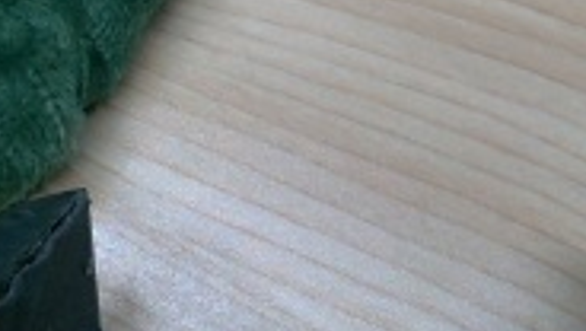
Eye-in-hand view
**Question:** Okay, how far behind the spot at pixel column 33, row 237 does the spot at pixel column 170, row 160 sit?
**Answer:** about 4.0 cm

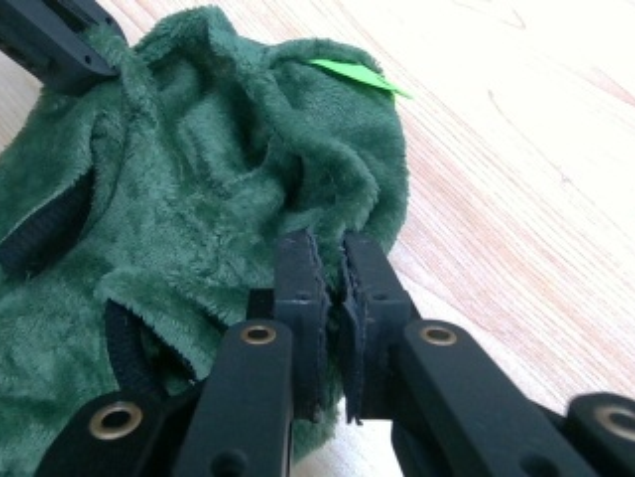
**Question:** Okay, how far behind the spot at pixel column 213, row 66 does the spot at pixel column 522, row 144 sit?
**Answer:** about 6.2 cm

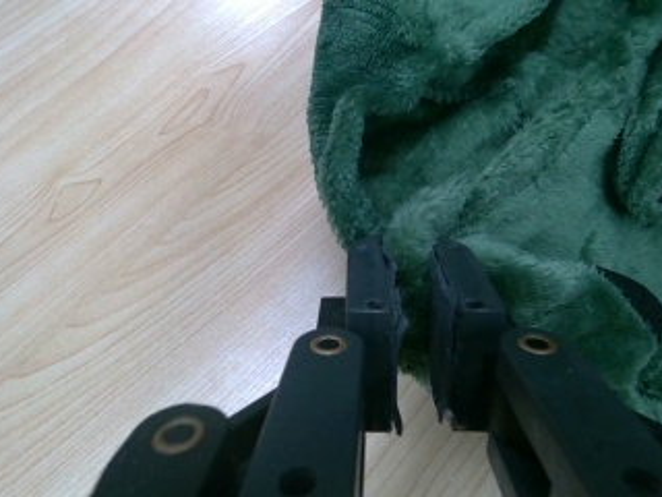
**Question:** Okay, how far behind the spot at pixel column 549, row 63 does the spot at pixel column 27, row 154 sit?
**Answer:** about 12.5 cm

